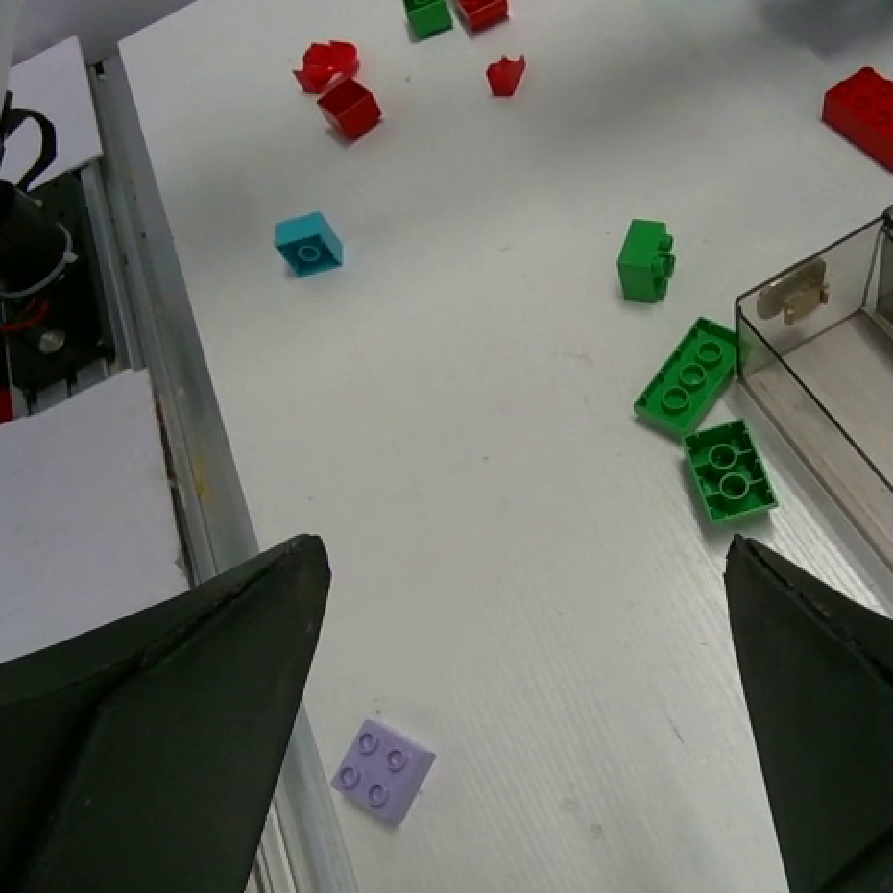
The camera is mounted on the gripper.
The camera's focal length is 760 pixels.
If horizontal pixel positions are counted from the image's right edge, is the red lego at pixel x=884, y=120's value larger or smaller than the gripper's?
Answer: Smaller
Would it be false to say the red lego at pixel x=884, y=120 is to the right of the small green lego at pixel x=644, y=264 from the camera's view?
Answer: No
